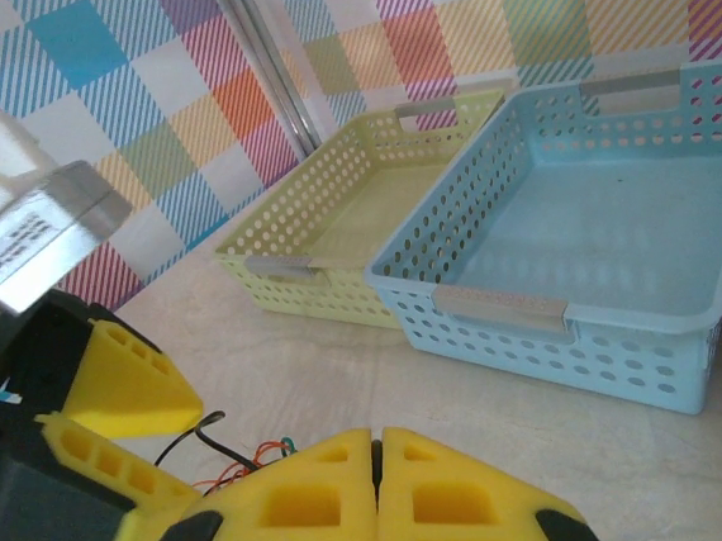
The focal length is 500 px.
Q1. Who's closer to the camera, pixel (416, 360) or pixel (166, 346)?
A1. pixel (416, 360)

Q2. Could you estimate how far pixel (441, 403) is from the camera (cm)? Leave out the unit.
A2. 34.0

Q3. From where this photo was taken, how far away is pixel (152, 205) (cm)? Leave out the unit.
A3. 74.7

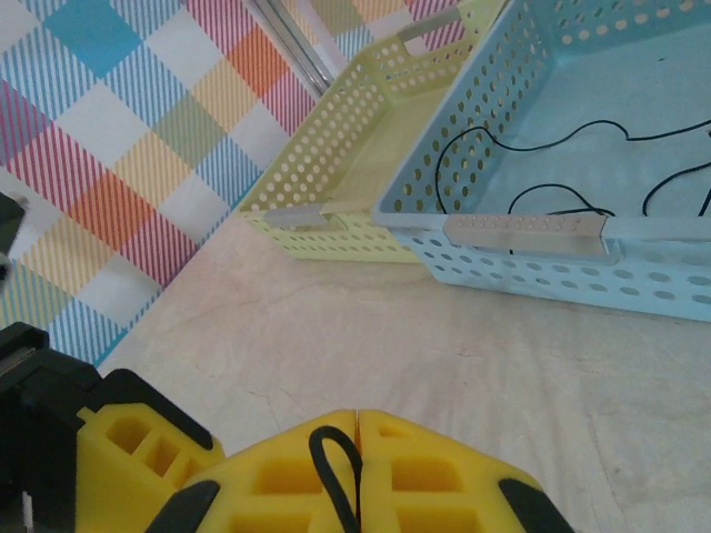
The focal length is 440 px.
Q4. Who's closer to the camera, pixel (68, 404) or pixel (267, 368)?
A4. pixel (68, 404)

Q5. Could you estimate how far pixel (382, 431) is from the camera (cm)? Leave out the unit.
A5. 8.1

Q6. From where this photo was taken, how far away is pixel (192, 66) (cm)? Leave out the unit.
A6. 68.4

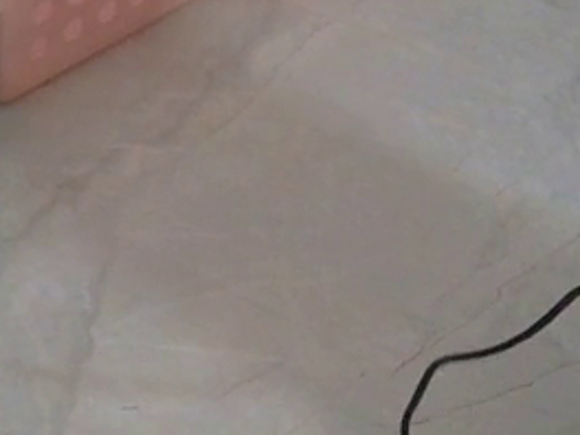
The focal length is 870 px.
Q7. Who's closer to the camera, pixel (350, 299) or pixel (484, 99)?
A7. pixel (350, 299)

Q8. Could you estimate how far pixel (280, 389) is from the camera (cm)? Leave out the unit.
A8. 24.7

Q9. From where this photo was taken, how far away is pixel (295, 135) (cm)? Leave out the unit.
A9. 30.3

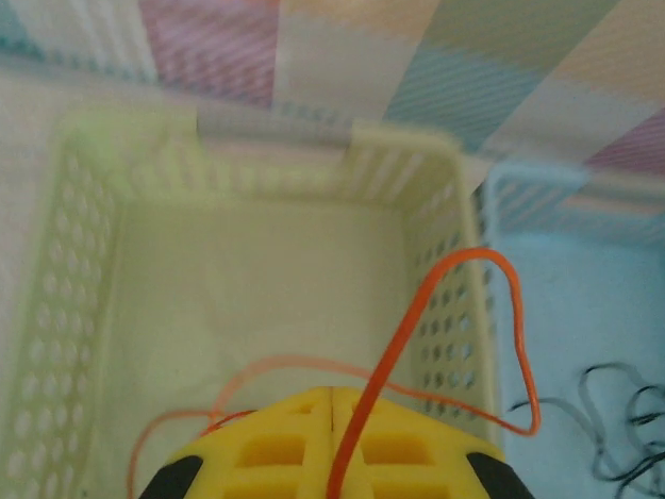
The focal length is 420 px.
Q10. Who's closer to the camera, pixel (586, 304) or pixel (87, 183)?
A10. pixel (87, 183)

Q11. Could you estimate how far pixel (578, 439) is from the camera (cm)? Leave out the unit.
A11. 28.0

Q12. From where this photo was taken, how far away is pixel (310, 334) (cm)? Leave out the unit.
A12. 26.7

